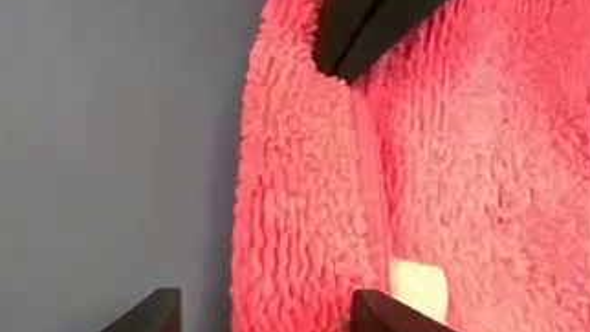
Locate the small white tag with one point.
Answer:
(418, 288)

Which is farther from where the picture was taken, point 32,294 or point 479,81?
point 479,81

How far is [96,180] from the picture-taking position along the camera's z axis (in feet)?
0.46

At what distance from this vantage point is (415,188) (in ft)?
0.50

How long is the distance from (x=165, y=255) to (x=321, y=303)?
0.04 metres

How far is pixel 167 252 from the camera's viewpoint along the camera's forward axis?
0.14 meters

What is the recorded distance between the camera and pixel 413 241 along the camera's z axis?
5.82 inches

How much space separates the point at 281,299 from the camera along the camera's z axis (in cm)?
12.1

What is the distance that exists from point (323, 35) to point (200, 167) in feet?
0.15

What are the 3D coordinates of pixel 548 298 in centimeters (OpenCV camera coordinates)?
(6.3, 3.4, 15.9)

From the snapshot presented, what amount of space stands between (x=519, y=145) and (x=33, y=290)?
0.427 ft

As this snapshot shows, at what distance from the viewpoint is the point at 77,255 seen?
0.13m

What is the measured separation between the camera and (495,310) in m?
0.15

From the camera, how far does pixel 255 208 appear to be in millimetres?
128

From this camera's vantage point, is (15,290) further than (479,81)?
No

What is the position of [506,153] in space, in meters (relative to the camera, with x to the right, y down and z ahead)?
(0.055, -0.003, 0.169)
